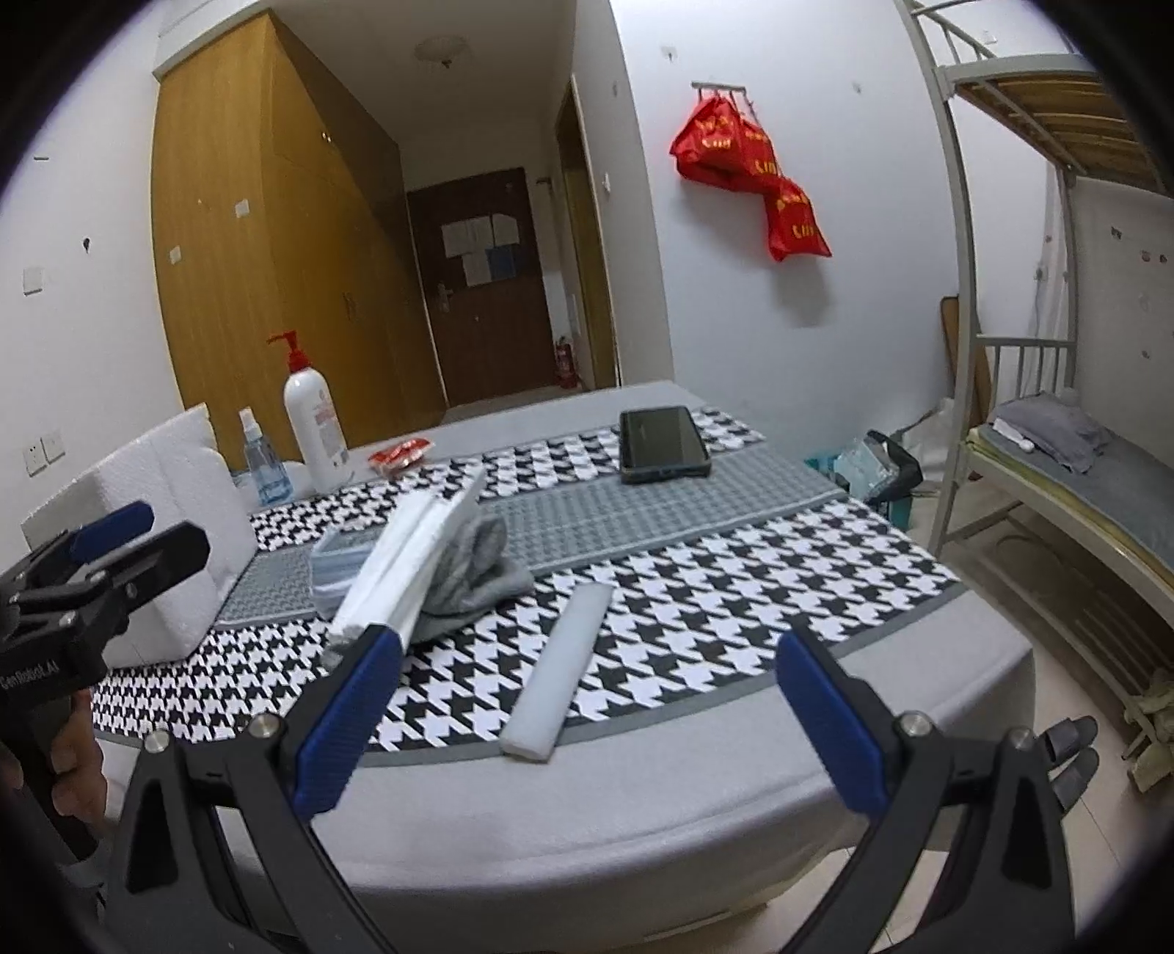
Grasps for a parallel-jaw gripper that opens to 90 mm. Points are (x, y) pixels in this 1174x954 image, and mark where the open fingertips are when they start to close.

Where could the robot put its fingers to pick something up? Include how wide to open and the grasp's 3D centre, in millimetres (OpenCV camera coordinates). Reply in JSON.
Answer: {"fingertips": [[511, 671], [610, 678]], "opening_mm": 49, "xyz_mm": [-14, 82, 199]}

